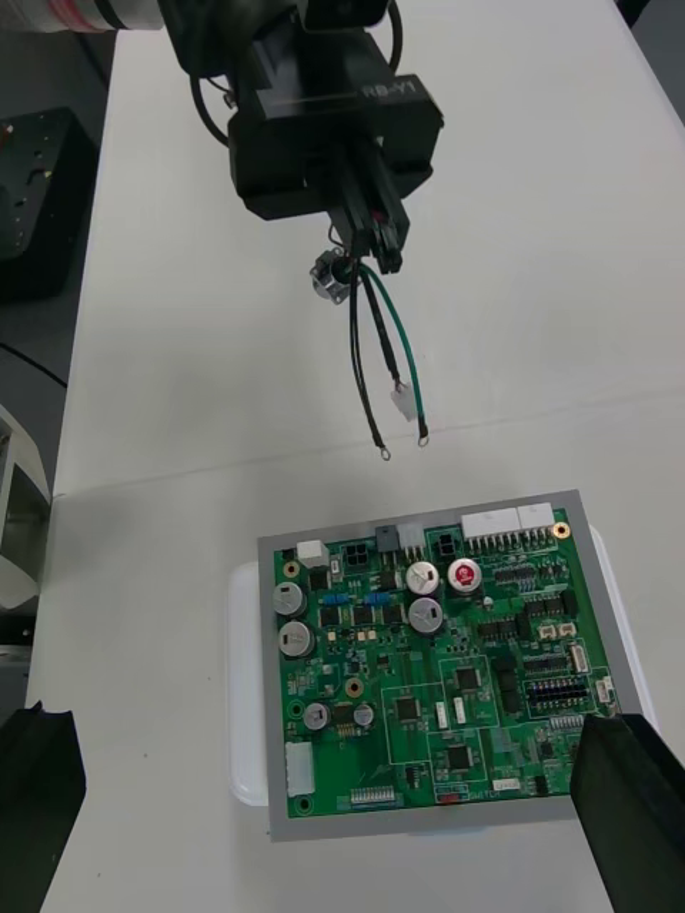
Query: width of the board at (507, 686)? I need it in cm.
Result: approx. 16.9 cm
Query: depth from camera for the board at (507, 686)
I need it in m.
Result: approx. 0.281 m
